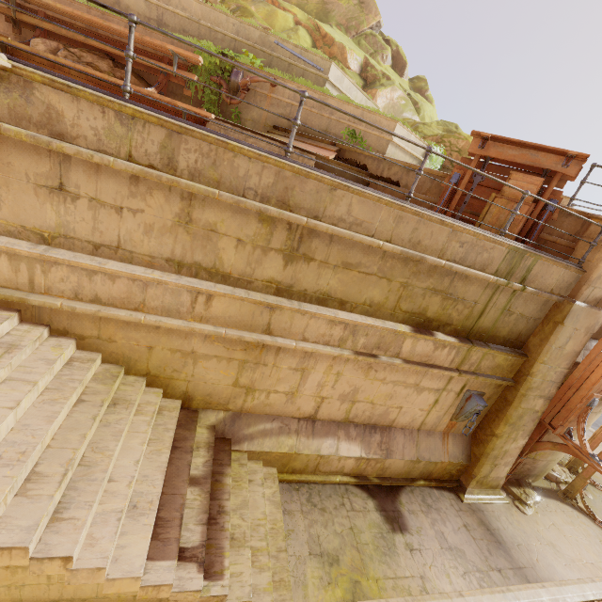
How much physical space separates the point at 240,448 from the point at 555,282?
732 centimetres

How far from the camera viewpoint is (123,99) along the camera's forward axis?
12.3 ft

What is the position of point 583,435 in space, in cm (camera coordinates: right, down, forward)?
(632, 302, 673)

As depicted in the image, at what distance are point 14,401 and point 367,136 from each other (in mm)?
11113

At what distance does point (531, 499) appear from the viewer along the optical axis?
804 cm

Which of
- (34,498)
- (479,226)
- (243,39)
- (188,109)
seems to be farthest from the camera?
(243,39)

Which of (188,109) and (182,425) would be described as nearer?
(182,425)

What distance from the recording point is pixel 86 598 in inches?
129

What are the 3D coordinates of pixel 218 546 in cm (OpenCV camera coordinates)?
(-115, 343, 421)

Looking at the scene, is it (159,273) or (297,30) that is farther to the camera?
(297,30)

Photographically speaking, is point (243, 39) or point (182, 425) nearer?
point (182, 425)

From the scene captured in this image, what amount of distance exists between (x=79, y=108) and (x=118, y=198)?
42.3 inches

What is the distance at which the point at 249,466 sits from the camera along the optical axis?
591cm

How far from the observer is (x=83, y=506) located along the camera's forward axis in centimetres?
330

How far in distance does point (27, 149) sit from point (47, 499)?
13.4 ft

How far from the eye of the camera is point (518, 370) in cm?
700

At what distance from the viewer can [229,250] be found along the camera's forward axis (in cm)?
477

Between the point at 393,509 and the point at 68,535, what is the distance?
20.0 feet

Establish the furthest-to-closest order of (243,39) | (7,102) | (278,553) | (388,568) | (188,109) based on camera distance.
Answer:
(243,39) > (188,109) > (388,568) > (278,553) > (7,102)

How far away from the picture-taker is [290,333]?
5.42 m

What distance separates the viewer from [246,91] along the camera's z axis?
1002 centimetres

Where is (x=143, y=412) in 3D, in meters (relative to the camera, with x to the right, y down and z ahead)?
(-2.54, 1.80, 4.86)

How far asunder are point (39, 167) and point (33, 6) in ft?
35.1
